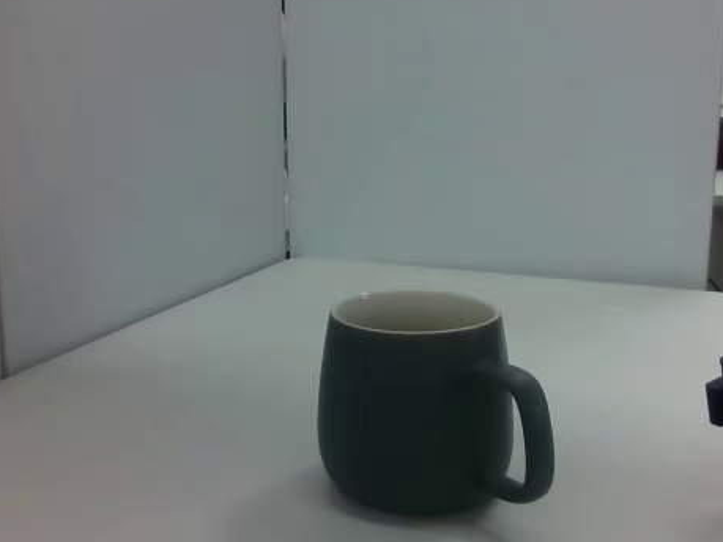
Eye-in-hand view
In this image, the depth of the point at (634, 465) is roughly 49.9 centimetres.
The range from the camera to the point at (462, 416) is 42.7 centimetres.
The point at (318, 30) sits 92.3 centimetres from the camera.
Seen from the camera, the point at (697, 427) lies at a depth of 54.5 centimetres.
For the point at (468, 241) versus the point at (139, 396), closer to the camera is the point at (139, 396).
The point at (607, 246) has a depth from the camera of 86.3 centimetres.
